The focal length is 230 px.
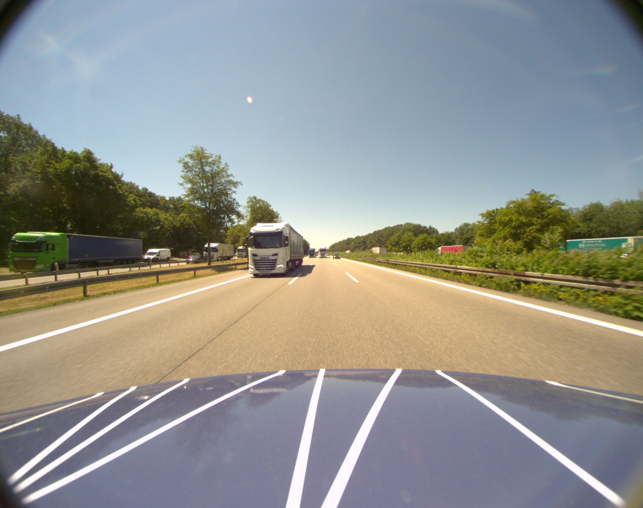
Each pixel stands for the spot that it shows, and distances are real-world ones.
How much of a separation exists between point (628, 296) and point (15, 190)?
1914 inches

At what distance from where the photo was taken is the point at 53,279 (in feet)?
59.9

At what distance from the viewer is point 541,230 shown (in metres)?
33.2

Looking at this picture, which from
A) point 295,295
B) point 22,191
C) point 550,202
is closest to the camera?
point 295,295

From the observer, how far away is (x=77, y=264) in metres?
24.2

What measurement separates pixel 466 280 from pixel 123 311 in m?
13.4

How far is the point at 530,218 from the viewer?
106 feet

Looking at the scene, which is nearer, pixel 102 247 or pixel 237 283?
pixel 237 283

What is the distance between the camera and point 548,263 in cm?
763

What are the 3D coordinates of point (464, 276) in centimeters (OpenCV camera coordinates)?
(737, 102, 1174)

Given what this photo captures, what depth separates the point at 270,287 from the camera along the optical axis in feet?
38.1

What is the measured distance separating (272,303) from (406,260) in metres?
14.3

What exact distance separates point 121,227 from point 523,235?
6264 centimetres

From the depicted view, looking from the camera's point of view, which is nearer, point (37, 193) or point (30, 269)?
point (30, 269)

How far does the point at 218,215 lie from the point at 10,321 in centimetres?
2229

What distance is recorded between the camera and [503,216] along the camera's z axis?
116 feet

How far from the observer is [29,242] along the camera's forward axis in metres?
20.2

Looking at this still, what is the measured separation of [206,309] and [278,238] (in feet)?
33.5

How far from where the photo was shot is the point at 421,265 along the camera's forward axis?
15969 mm

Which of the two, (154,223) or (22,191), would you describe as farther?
(154,223)

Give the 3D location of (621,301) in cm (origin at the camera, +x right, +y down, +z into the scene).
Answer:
(674, 100, 510)

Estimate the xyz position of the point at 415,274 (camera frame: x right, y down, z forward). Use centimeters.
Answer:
(641, 123, 1563)

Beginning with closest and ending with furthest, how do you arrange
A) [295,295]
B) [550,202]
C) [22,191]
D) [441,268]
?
[295,295] < [441,268] < [22,191] < [550,202]
